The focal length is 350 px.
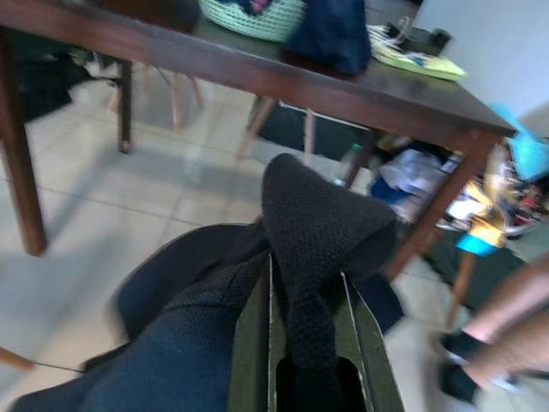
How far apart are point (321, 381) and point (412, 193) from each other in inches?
36.21

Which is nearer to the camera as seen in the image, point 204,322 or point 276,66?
point 204,322

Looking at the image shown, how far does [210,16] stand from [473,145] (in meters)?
0.583

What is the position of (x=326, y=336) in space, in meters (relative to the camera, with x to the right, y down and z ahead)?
(0.010, 0.026, 0.070)

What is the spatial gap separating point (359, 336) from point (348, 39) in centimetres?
64.2

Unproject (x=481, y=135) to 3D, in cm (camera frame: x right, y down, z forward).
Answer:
(41.3, -14.2, 70.7)

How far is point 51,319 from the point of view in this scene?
92.2 cm

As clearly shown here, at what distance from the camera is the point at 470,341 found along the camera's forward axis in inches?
41.30

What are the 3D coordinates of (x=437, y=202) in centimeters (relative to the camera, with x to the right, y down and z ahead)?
(37.8, -0.7, 83.2)

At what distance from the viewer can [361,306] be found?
76mm

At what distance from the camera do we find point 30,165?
84.9 cm

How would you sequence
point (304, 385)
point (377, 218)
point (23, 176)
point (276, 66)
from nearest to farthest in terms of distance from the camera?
point (304, 385) → point (377, 218) → point (276, 66) → point (23, 176)

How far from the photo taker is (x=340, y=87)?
622 mm

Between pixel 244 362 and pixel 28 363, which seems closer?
pixel 244 362

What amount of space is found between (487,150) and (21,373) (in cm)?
113.2

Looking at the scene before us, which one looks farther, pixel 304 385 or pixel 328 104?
pixel 328 104

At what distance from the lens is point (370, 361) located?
0.068m

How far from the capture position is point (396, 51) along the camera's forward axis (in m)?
0.870

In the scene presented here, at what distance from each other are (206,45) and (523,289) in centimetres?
99.8

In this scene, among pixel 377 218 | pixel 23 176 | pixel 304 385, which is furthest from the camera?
pixel 23 176

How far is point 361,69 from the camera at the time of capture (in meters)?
0.695

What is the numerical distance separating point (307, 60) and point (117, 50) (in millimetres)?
329

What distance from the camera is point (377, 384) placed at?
0.065 m
